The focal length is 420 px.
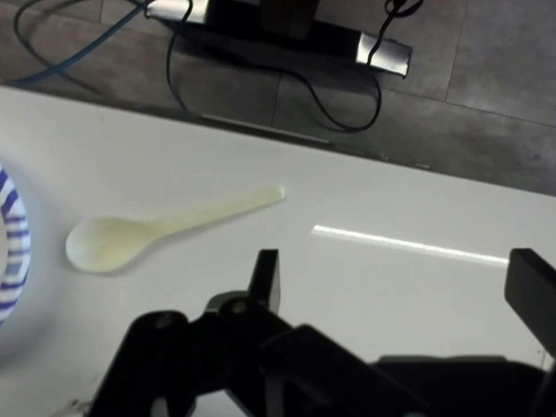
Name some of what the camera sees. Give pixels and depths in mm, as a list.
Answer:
- patterned bowl [17, 237]: 265 mm
- plastic spoon [163, 227]: 306 mm

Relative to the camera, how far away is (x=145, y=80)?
3.754 ft

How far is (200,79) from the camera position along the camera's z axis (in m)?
1.15

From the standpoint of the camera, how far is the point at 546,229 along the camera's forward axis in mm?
310

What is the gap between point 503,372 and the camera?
0.290ft

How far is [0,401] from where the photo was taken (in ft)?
1.03

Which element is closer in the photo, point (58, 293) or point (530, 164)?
point (58, 293)

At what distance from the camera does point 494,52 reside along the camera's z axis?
1142 mm

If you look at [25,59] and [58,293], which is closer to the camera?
[58,293]

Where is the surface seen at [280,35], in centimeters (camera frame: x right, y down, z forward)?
(0.6, -40.8, 100.5)

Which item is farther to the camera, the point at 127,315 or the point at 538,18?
the point at 538,18

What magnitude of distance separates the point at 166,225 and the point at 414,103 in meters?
1.02

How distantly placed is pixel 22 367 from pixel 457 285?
1.044 ft

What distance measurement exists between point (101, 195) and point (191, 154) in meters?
0.07

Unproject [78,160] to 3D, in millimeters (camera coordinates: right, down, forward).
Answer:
(-133, -32, 299)

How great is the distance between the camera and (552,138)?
46.22 inches

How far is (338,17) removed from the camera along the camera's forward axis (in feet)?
3.64

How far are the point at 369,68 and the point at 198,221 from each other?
88.9 centimetres
